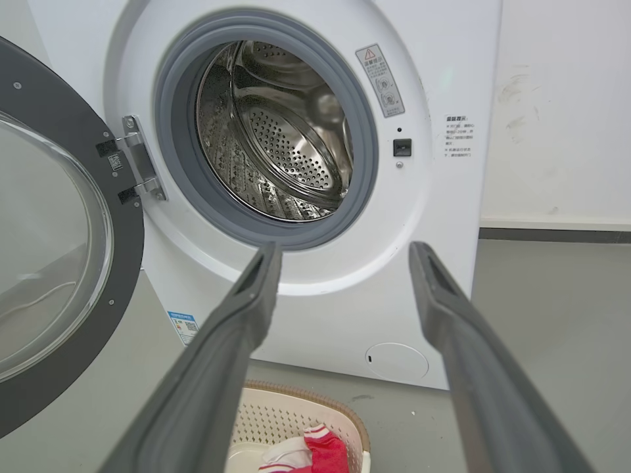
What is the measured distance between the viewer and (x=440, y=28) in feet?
1.02

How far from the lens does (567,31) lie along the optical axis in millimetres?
697

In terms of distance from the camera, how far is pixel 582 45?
0.70 meters

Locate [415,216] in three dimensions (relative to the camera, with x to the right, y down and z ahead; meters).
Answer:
(0.134, -0.028, 0.432)

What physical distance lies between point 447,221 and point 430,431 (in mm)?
403

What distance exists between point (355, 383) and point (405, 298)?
10.63 inches

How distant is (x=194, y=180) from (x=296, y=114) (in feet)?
1.16

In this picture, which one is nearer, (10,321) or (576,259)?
(10,321)

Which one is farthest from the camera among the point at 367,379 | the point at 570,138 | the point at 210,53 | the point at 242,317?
the point at 570,138

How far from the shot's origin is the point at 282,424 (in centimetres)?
54.8

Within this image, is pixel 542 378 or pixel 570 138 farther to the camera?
pixel 570 138

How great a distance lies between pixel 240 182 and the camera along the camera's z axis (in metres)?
0.66

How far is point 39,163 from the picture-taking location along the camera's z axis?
1.462ft

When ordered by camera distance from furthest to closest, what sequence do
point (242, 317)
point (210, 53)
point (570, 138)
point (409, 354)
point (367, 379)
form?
1. point (570, 138)
2. point (367, 379)
3. point (409, 354)
4. point (210, 53)
5. point (242, 317)

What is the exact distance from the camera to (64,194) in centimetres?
47.6

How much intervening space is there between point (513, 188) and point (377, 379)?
0.68 m

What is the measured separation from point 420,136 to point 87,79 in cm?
48.3

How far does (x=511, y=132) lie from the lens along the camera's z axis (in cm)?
84.5

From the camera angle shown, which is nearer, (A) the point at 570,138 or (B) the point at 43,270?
(B) the point at 43,270

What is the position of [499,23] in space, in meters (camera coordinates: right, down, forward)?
(0.175, -0.204, 0.290)

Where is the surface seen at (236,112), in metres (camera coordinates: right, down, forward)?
(-0.186, -0.292, 0.771)

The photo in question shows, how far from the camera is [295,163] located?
2.665 ft

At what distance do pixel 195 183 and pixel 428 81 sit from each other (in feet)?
1.31
